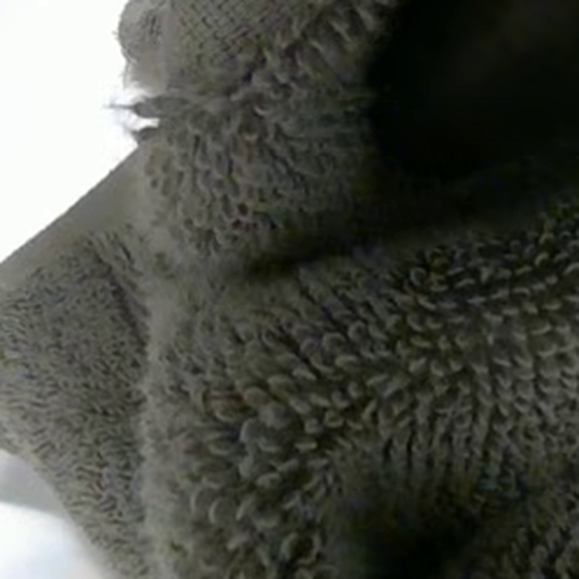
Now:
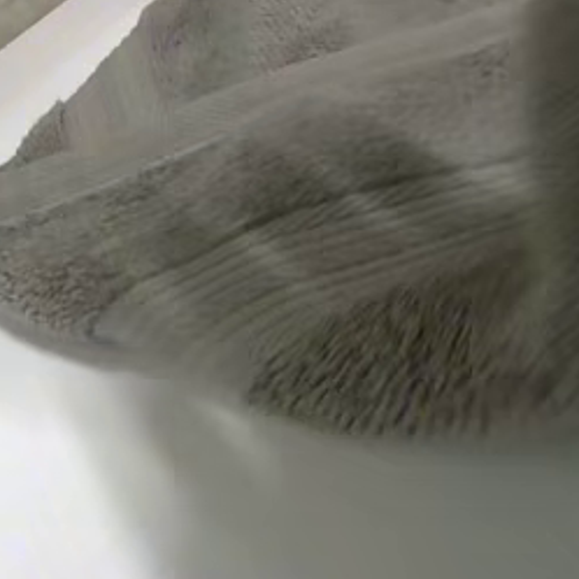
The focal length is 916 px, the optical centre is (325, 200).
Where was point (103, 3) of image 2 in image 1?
out of view
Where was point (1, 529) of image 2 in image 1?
out of view
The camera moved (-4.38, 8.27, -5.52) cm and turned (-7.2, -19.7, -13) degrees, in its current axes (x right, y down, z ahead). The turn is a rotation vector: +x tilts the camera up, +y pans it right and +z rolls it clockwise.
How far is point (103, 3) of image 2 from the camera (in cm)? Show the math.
Match in image 1: out of view, so can't triangulate
Depth by eye ≈ 62.0 cm
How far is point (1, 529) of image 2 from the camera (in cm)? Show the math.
Match in image 1: out of view, so can't triangulate
Depth by eye ≈ 27.5 cm
